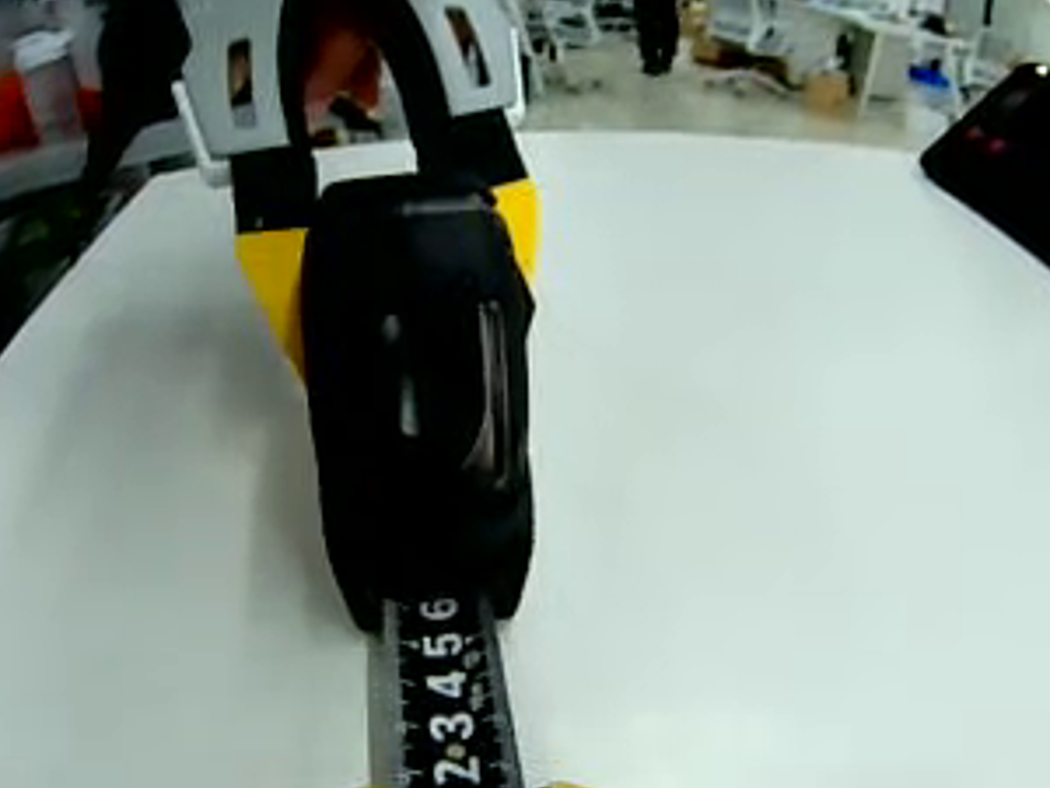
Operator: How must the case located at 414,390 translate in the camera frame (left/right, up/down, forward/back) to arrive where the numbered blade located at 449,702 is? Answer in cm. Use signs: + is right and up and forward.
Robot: +0.7, -5.8, -1.0
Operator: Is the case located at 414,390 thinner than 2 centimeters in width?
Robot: No.
